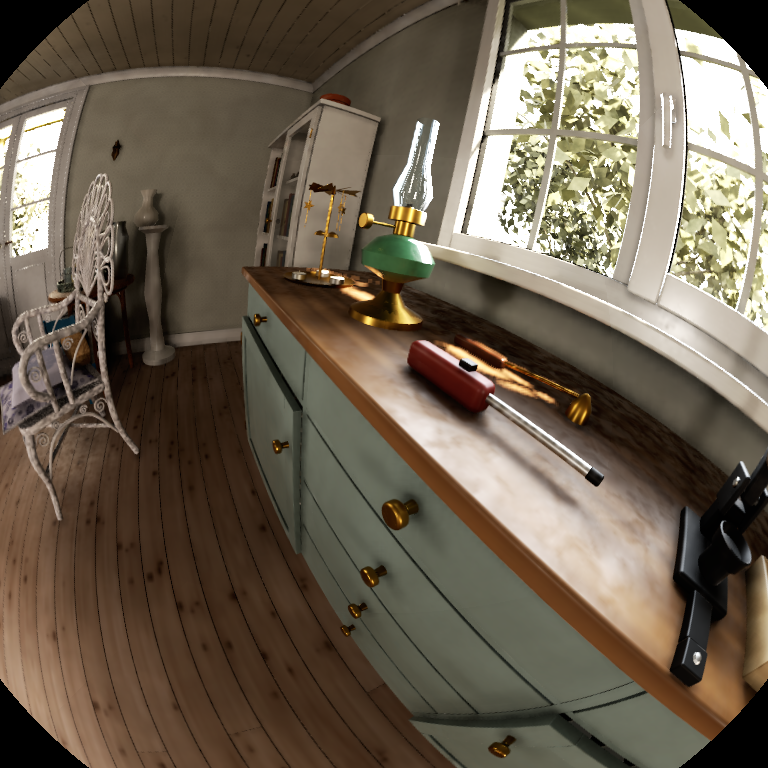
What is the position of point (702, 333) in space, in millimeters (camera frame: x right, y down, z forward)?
(525, -83, 267)

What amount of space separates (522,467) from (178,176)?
2451 millimetres

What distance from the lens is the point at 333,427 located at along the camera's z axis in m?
0.395

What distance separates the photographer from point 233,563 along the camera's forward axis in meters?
0.765

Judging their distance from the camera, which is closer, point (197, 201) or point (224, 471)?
point (224, 471)

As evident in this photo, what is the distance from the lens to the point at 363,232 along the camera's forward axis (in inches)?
44.92

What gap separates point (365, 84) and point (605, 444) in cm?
180.9

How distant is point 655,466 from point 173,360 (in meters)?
2.458

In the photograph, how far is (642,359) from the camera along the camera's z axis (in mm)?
420

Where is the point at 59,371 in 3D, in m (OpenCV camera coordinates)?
(-1.175, -0.045, 0.581)

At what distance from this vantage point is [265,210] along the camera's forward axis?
1.581 meters

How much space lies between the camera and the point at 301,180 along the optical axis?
920 millimetres

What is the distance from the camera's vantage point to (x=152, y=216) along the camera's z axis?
122.6cm

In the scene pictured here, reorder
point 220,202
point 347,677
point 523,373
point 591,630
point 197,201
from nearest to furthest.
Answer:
point 591,630, point 523,373, point 347,677, point 197,201, point 220,202

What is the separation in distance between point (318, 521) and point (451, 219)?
0.792 m

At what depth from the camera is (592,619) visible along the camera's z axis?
100 millimetres

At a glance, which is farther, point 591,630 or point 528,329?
point 528,329

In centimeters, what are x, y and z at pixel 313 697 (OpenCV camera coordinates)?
(-19.1, 85.1, 44.3)

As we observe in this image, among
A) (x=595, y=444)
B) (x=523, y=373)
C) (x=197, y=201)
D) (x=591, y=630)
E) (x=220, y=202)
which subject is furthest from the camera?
(x=220, y=202)

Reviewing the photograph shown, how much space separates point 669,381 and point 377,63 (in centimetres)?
180.2

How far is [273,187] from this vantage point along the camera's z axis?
4.576 ft

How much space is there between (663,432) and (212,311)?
8.521 ft

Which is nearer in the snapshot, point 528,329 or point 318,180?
point 528,329
